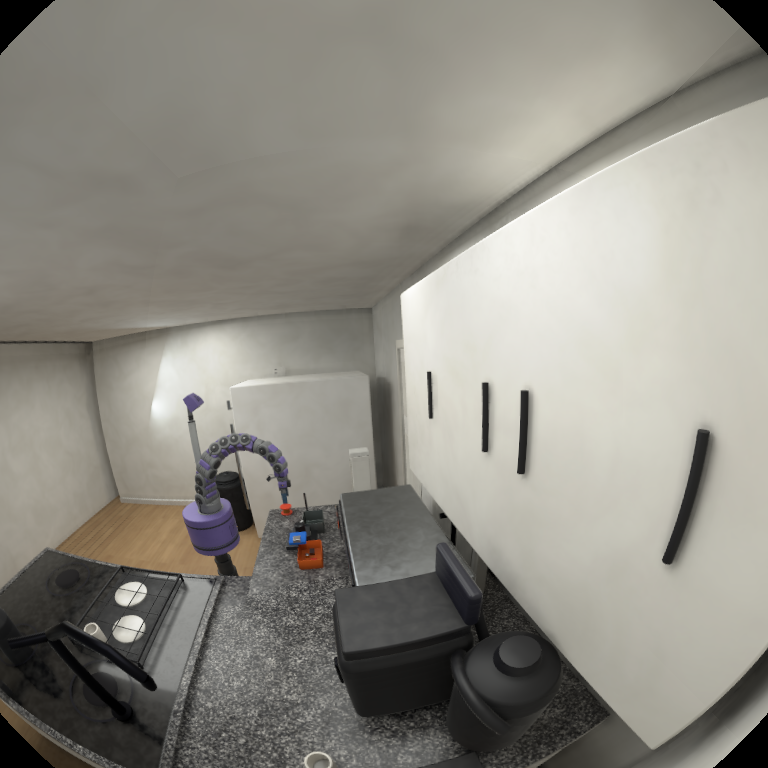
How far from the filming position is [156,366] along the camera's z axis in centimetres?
357.9

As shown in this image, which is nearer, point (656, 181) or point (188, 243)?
point (656, 181)

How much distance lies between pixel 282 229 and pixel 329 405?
2170 mm

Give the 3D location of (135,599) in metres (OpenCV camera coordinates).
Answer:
(-1.310, 1.136, 0.930)

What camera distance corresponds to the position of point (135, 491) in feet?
11.926

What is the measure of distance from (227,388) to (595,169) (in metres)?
4.346

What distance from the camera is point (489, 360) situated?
31.23 inches

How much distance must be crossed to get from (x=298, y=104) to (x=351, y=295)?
264.6 centimetres

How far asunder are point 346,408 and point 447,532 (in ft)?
6.301

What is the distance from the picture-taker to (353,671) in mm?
523

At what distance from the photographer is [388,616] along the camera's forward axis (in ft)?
2.151

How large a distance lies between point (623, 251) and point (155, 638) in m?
2.014

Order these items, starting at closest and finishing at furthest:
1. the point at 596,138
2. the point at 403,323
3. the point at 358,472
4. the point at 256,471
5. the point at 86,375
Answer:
the point at 596,138
the point at 403,323
the point at 358,472
the point at 256,471
the point at 86,375

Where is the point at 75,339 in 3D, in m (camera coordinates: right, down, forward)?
(-4.380, -0.632, 2.705)

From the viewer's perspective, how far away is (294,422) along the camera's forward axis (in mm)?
3099

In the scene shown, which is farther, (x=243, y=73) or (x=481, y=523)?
(x=481, y=523)

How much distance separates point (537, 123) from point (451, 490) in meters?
1.247

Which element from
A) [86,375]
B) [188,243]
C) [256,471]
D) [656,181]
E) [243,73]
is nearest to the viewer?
[656,181]

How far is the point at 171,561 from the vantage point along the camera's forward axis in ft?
8.001

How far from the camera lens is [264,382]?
316.2 centimetres

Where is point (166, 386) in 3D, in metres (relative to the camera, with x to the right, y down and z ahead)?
(-3.153, 0.036, 3.643)

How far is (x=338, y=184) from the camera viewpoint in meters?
0.866

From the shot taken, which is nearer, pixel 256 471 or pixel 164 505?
pixel 256 471
